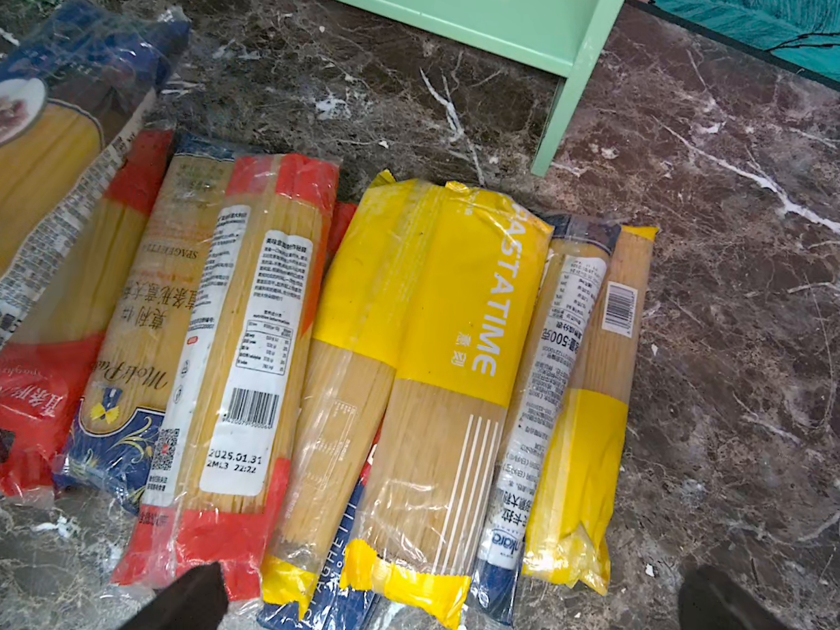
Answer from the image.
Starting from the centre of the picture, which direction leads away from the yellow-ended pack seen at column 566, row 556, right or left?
left
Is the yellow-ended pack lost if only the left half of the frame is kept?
yes
